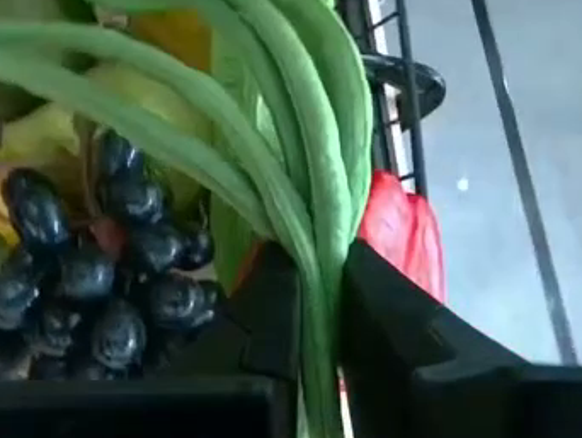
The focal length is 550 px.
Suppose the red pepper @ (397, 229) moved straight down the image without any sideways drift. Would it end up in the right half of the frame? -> yes
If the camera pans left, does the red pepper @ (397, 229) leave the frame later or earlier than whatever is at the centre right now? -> earlier
